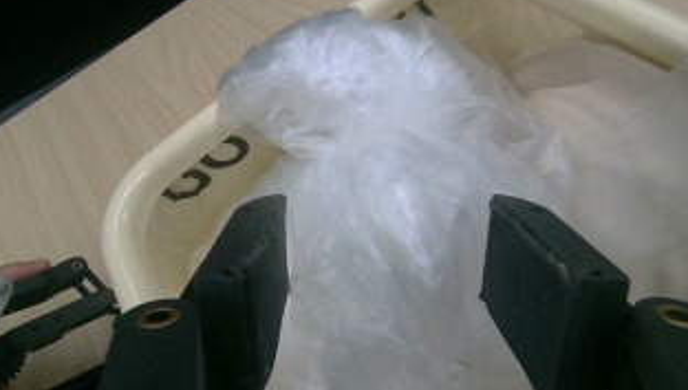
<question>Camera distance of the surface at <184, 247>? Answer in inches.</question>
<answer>6.5 in</answer>
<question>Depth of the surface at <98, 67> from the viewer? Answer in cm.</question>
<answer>41.4 cm</answer>
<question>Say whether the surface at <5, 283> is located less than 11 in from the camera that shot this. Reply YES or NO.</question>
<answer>YES</answer>
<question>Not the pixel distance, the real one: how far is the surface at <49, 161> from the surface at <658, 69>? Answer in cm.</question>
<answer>39.6 cm</answer>
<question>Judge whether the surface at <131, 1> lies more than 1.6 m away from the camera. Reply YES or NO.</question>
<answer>NO</answer>
